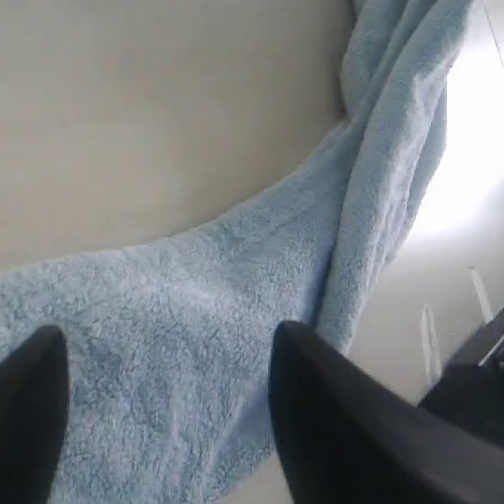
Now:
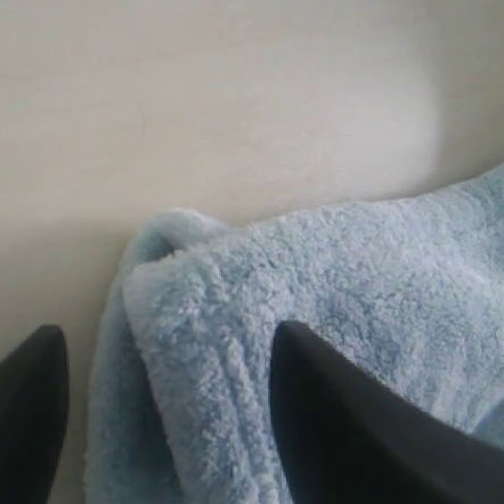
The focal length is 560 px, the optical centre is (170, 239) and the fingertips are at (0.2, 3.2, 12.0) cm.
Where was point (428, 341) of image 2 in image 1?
[148, 348]
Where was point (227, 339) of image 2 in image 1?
out of view
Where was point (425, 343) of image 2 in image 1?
[146, 350]
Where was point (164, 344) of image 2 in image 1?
out of view
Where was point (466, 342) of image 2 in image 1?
[188, 345]
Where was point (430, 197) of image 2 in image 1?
[164, 240]
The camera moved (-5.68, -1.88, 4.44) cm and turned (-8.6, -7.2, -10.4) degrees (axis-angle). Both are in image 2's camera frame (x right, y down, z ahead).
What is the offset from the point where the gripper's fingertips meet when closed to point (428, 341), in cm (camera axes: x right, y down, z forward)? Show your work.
Match in image 1: (148, 348)
Lens distortion: small
Without the rotation = (148, 348) rotated by (8.6, 7.2, 10.4) degrees = (207, 264)
Disparity in x = 207 - 428 = -221 px
Pixels from centre = 207 - 170 = 37 px
Depth = (focal length * move right - pixels from centre * move ahead) / disparity = (560 * (-5.68) - 37 * 4.44) / (-221) = (-3180.8 - 164.28) / (-221) = -3345.08 / (-221) = 15.1 cm
Right of the camera = (x - centre x) * depth / focal length = (428 - 170) * 15.1 / 560 = 7.0 cm
Down from the camera = (y - centre y) * depth / focal length = (341 - 239) * 15.1 / 560 = 2.8 cm
Offset = (right, down, depth) - fingertips = (7.0, 2.8, 15.1) - (0.2, 3.2, 12.0) = (6.8, -0.4, 3.1) cm
If I closed now, would that point be between the fingertips? no
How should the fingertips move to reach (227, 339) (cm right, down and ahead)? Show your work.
Match in image 1: out of view, so can't triangulate
Depth by eye ~ 11.9 cm
Right of the camera = (x - centre x) * depth / focal length = (227 - 170) * 11.9 / 560 = 1.2 cm
Down from the camera = (y - centre y) * depth / focal length = (339 - 239) * 11.9 / 560 = 2.1 cm
Offset = (right, down, depth) - fingertips = (1.2, 2.1, 11.9) - (0.2, 3.2, 12.0) = (1.0, -1.1, -0.1) cm
If I closed now, would that point be between the fingertips? maybe
